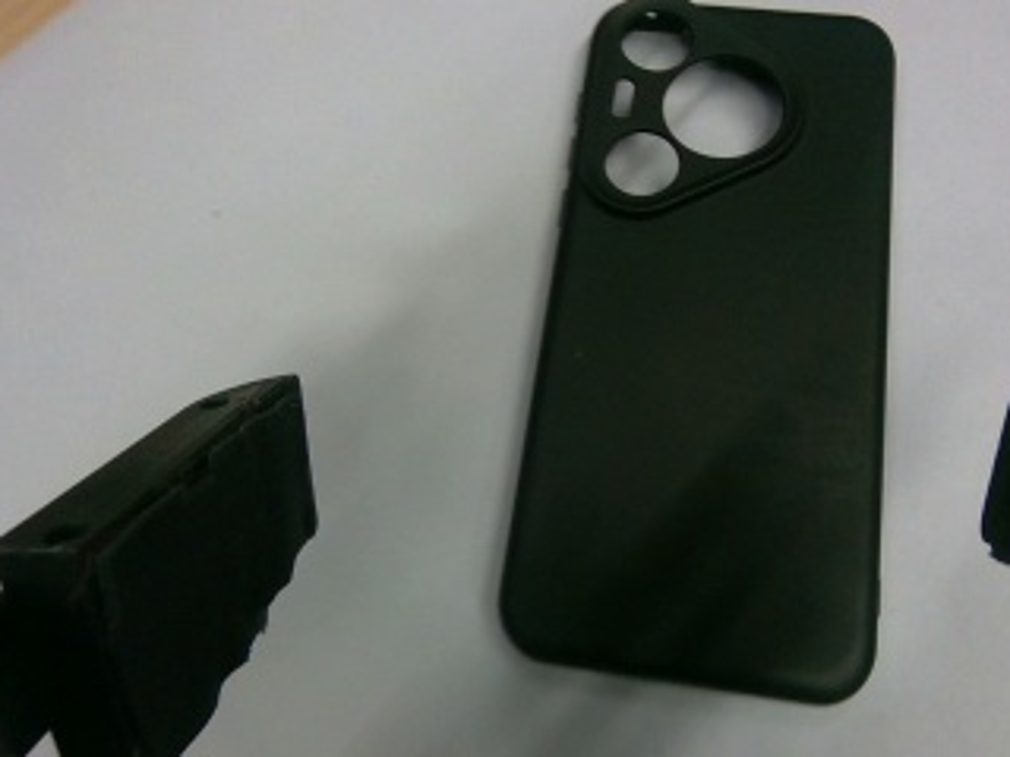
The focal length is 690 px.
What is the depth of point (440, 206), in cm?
17.6
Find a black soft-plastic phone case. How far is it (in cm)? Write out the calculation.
Location: (699, 528)
Edges: (547, 319), (881, 366)
Span in pixels = √((881 - 547)² + (366 - 319)²) = 337 px
Physical span ≈ 7.4 cm
Distance = focal length · physical span / span in pixels = 690 · 7.4 / 337 = 15.2 cm
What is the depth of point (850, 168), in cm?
16.1
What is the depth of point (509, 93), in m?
0.183
